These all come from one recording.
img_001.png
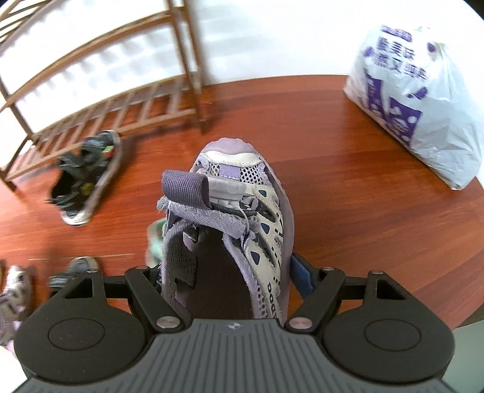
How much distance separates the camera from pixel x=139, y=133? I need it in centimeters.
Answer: ~49 centimetres
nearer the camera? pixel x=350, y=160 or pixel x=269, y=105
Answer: pixel x=350, y=160
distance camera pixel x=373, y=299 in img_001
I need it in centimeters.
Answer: ~6 centimetres
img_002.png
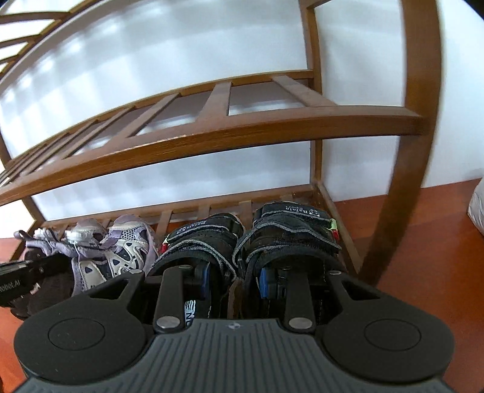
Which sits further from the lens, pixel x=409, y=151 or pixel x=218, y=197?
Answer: pixel x=218, y=197
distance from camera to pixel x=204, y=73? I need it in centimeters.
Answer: ~27 centimetres
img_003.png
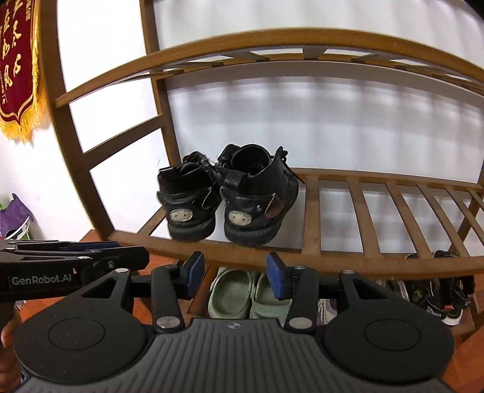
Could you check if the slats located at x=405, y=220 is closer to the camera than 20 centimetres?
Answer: no
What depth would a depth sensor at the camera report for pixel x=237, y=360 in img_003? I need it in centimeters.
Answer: ~4 centimetres
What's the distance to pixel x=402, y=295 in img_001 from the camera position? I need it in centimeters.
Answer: ~6 centimetres
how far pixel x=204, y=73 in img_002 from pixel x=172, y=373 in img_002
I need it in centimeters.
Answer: ~32 centimetres
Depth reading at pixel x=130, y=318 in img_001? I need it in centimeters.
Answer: ~5 centimetres
